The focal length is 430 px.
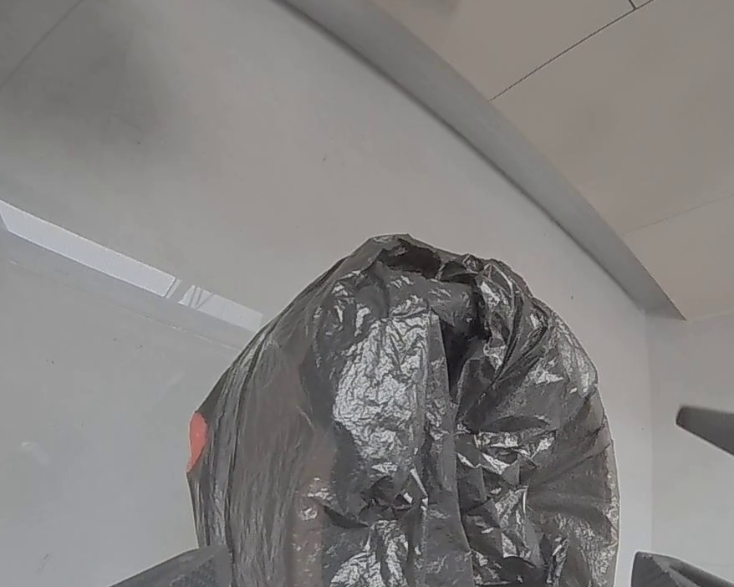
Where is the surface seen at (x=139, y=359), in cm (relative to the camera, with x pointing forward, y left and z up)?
(33.8, 18.9, -5.1)

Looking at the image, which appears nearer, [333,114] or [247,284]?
[247,284]

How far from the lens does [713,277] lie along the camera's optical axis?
0.758 m

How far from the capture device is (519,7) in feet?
1.481

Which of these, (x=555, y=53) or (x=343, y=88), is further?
(x=343, y=88)

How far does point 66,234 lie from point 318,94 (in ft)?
1.139

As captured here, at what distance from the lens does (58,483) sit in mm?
271

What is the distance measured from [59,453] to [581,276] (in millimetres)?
899

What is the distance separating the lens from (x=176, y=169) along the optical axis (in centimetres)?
40.7

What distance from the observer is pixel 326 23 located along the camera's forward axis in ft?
1.897

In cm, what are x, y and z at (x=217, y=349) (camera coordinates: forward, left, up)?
(37.9, 13.4, -4.8)

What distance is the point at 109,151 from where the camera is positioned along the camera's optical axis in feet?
1.217

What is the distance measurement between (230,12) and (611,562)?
67.5 cm

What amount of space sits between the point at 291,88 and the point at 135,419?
1.351 feet

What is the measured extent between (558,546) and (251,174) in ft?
1.428

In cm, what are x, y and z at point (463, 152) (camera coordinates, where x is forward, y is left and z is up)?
(69.9, -15.5, 23.6)

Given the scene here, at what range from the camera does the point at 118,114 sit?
0.384 metres

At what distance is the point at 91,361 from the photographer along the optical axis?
0.315 m

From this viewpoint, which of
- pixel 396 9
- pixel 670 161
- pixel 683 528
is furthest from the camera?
pixel 683 528

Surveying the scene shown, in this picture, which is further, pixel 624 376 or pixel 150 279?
pixel 624 376

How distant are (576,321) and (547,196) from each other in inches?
9.79

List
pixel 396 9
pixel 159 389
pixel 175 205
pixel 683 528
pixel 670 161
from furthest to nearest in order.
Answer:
pixel 683 528
pixel 670 161
pixel 396 9
pixel 175 205
pixel 159 389

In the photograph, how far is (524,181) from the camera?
76.8cm
